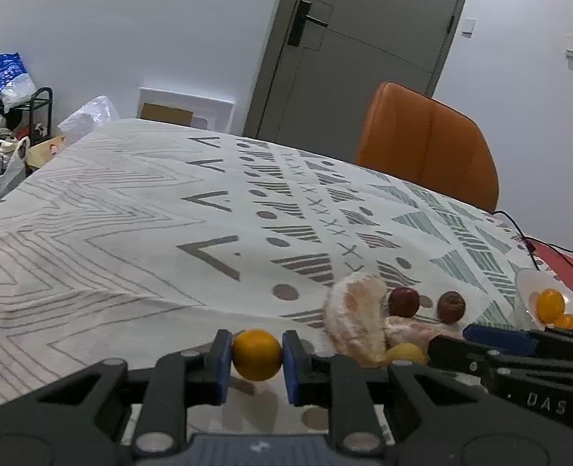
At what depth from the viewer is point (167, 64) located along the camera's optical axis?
145.4 centimetres

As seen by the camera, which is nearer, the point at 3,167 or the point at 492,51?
the point at 3,167

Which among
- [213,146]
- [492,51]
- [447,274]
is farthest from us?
[492,51]

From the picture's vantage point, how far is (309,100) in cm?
164.5

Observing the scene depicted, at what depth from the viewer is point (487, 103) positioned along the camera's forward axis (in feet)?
4.230

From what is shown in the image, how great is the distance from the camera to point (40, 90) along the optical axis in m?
1.270

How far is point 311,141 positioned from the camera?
1.759 meters

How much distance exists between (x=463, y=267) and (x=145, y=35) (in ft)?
5.308

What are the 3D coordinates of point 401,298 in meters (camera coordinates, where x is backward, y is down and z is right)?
(-0.244, 0.046, 0.084)

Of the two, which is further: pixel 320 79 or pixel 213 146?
pixel 320 79

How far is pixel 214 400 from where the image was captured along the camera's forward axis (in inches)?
3.64

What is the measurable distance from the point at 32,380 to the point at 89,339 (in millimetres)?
38

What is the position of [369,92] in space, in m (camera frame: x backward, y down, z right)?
(-1.657, -0.710, 0.425)

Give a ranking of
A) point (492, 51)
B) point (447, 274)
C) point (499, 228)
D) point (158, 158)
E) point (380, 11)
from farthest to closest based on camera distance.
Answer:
point (380, 11), point (492, 51), point (499, 228), point (158, 158), point (447, 274)

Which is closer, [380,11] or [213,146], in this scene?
[213,146]

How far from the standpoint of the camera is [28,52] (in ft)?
4.090

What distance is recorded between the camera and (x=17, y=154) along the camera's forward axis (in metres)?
1.144

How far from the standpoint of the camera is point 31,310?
149mm

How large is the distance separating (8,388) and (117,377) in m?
0.090

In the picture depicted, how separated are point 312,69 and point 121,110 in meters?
0.941

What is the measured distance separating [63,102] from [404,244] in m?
1.767

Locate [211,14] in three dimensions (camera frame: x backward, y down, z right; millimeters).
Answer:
(-1363, -1005, -320)

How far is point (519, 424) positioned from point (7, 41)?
2.110 meters
